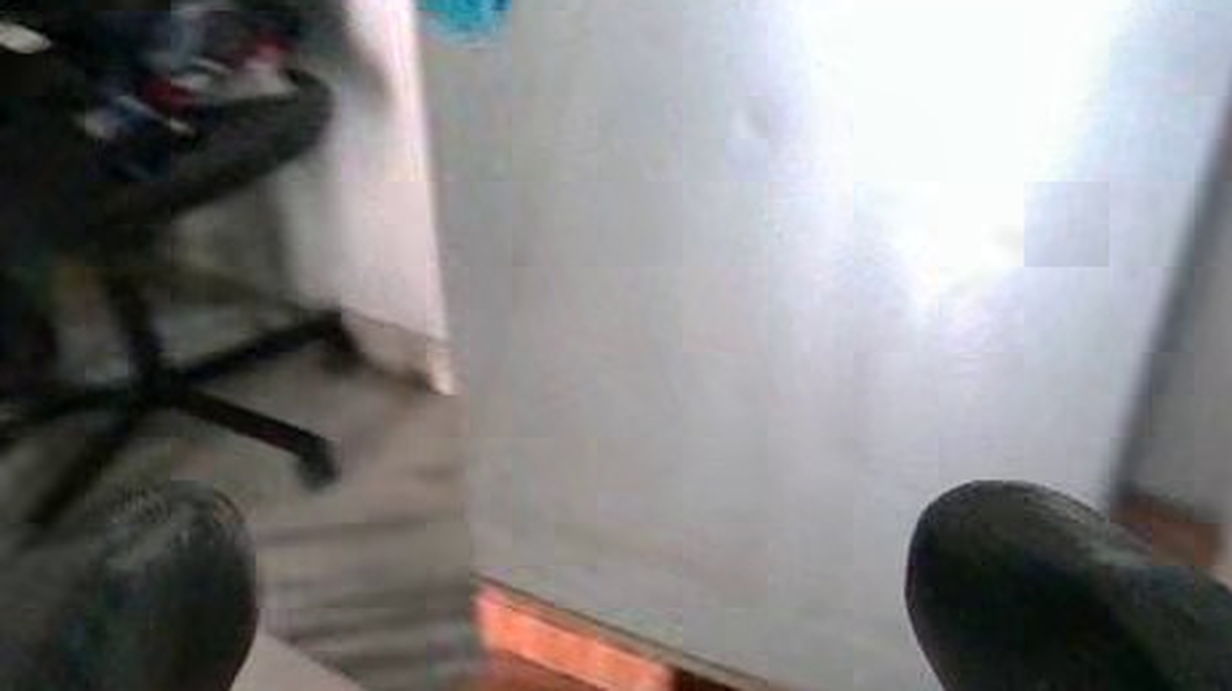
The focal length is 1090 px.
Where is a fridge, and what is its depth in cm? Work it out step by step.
Position in the image: (860, 294)
Endpoints: (422, 64), (1163, 312)
Span in the image = sqrt((1163 - 422)**2 + (312 - 64)**2) = 781 px
Real span ~ 45.0 cm
Distance = focal length * real span / span in the image = 1090 * 45.0 / 781 = 62.8 cm
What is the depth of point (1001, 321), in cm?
58.0
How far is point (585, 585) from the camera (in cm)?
89.1
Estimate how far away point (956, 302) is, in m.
0.59
